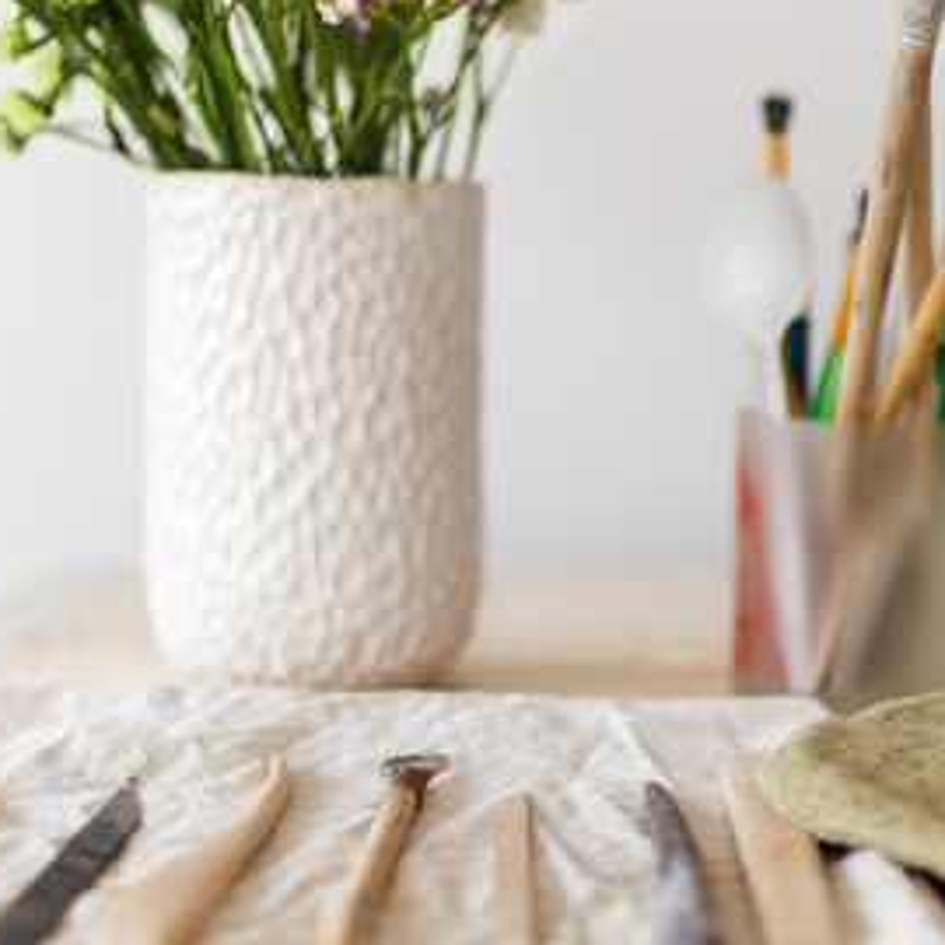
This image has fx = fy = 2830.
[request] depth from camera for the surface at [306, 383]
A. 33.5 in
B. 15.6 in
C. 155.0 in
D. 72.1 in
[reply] A.
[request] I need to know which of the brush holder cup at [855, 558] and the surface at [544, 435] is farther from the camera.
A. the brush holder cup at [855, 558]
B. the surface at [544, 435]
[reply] B.
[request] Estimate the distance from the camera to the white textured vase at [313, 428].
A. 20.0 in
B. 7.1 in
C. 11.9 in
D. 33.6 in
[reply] D.
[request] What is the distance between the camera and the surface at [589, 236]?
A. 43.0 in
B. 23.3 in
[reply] A.
